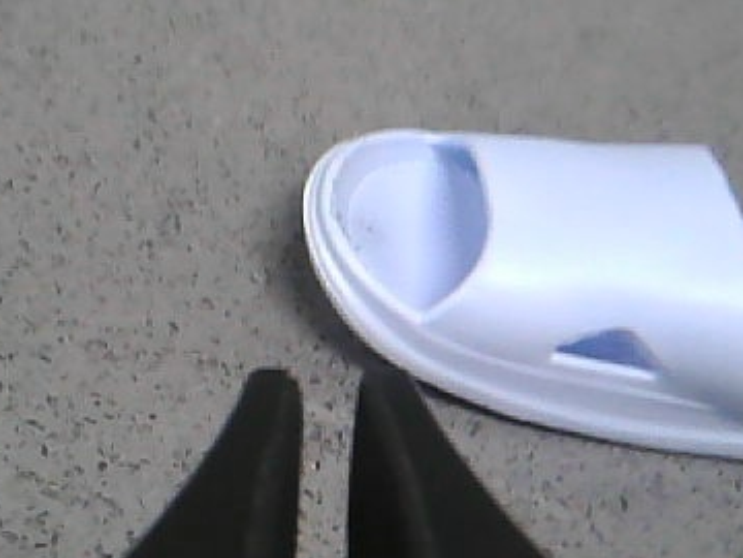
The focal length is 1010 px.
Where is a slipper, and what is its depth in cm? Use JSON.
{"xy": [591, 288], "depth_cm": 27.4}
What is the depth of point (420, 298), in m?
0.28
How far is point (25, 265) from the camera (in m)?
0.27
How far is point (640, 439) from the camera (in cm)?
29.4
